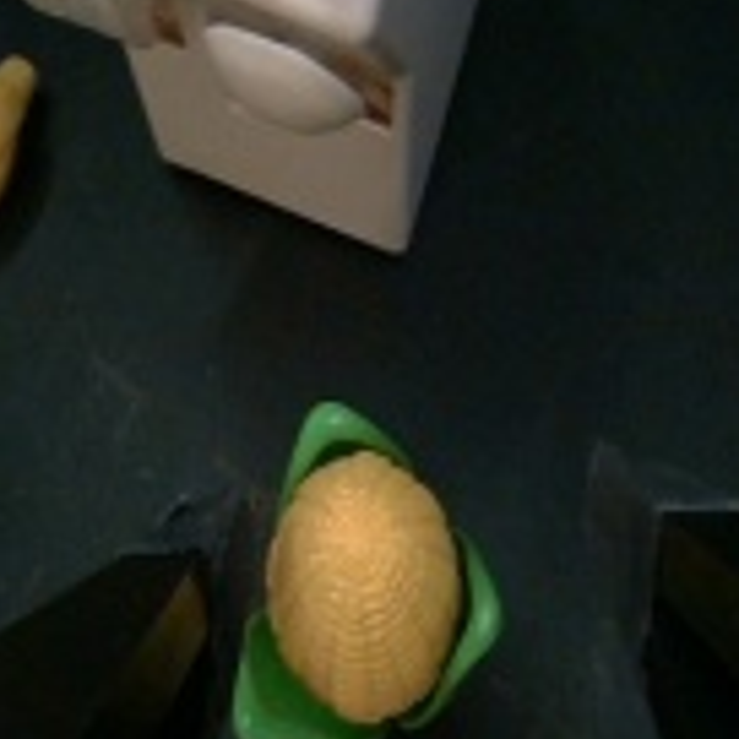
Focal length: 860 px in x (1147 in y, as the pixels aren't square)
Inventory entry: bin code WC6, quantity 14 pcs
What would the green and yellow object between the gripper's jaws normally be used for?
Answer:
It looks like a toy, so it would normally be used for pretend play.
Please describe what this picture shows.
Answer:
A toy ear of corn with green husks sits between two dark gripper jaws on a dark surface, with a white boxy object behind it and part of a yellowish object at the left edge.
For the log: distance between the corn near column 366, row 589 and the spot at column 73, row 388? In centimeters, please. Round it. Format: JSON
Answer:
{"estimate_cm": 12}
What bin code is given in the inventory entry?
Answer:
The bin code is WC6.
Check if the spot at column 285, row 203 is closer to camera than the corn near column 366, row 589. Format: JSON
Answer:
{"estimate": false}
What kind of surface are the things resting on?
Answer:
A dark, nearly black surface.
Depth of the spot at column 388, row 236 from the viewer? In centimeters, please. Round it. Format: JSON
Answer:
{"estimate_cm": 23}
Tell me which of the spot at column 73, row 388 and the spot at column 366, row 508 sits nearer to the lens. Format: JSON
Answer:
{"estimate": "spot at column 366, row 508"}
